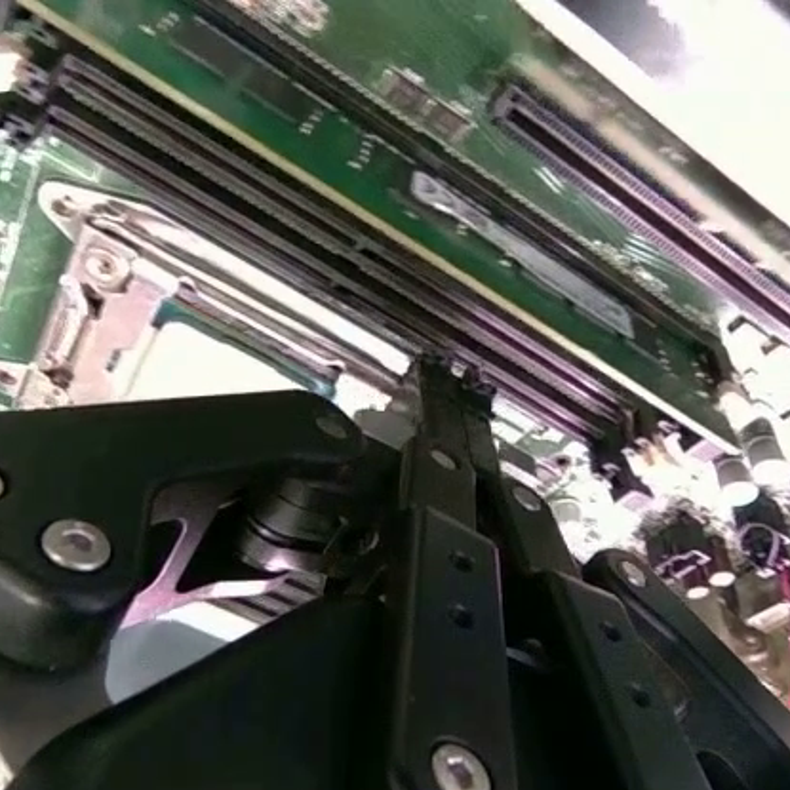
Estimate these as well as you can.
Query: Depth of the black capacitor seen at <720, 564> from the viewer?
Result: It's about 0.193 m away.
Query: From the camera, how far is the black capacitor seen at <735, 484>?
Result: Looks like 0.174 m.
